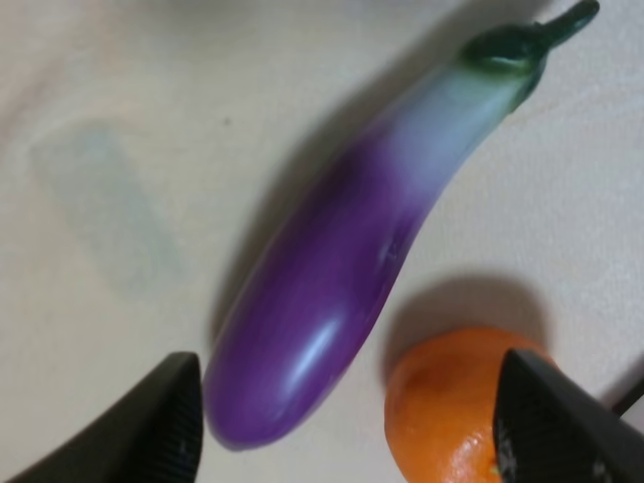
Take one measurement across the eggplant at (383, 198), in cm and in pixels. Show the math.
Real size ≈ 14.8 cm
Edges: (216, 436), (507, 24)
Size in the image = √((507 − 216)² + (436 − 24)²) = 504 px
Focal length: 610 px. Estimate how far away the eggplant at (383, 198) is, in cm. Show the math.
Depth = focal length × real size / size in the image = 610 × 14.8 / 504 = 17.9 cm
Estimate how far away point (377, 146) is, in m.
0.169
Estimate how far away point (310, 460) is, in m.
0.245
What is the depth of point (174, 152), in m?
0.204
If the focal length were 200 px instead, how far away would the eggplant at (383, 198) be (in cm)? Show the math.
Depth = focal length × real size / size in the image = 200 × 14.8 / 504 = 5.9 cm
